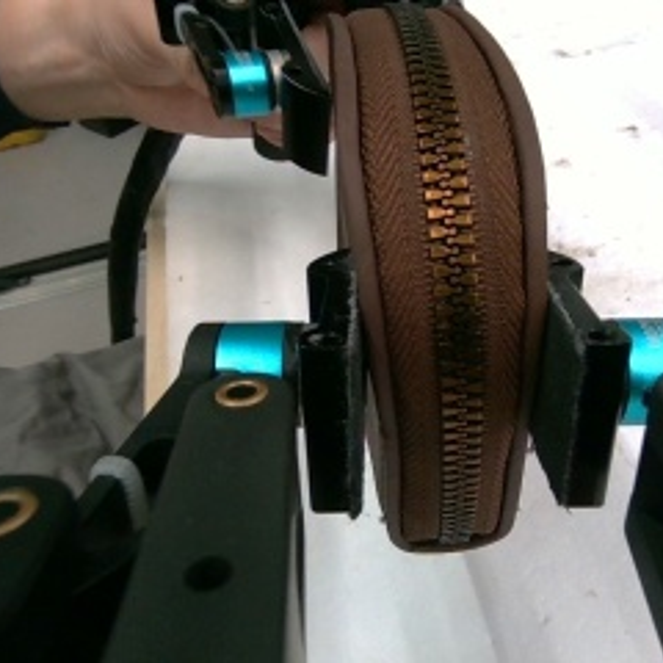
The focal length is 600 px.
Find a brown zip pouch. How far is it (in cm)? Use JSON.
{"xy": [437, 158], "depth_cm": 8.6}
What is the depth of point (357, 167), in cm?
8.8
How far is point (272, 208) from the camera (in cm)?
32.5
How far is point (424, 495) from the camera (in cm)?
10.3
